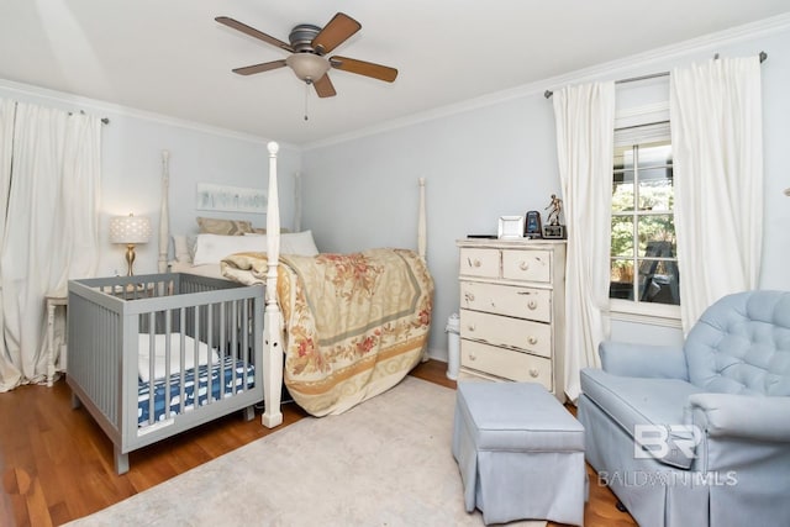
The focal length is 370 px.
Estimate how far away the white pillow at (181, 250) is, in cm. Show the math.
Opposite edges: (180, 234), (183, 263)
Physical size: about 28.1 cm
Size in pixels = sqrt((183 - 180)^2 + (263 - 234)^2) = 29 px
Distance from the camera = focal length * physical size / size in pixels = 370 * 28.1 / 29 = 358.5 cm
